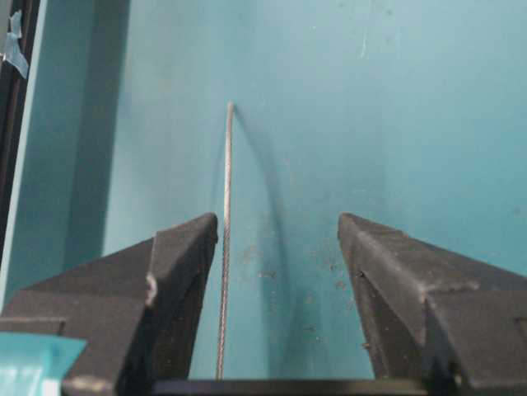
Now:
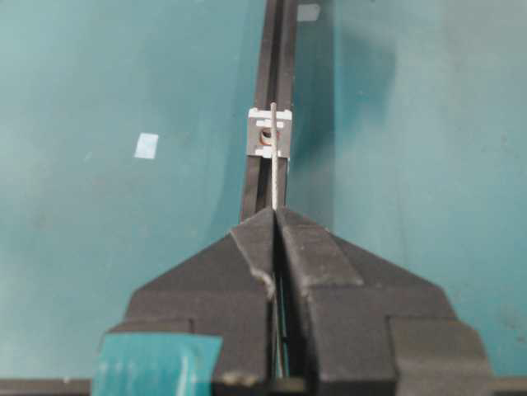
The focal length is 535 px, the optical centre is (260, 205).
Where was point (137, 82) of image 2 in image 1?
out of view
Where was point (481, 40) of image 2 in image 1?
out of view
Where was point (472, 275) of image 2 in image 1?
[288, 199]
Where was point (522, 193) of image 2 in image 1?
[381, 72]
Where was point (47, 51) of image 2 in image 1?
out of view
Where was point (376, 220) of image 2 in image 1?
[172, 124]
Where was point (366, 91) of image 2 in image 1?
out of view
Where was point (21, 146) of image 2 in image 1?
out of view
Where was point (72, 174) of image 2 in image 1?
out of view
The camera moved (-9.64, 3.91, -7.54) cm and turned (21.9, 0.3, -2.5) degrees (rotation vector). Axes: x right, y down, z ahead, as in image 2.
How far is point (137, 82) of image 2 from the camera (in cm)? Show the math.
In image 1: out of view, so can't triangulate
Estimated depth ≈ 33.0 cm
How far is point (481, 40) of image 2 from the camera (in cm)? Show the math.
In image 1: out of view, so can't triangulate
Estimated depth ≈ 36.5 cm
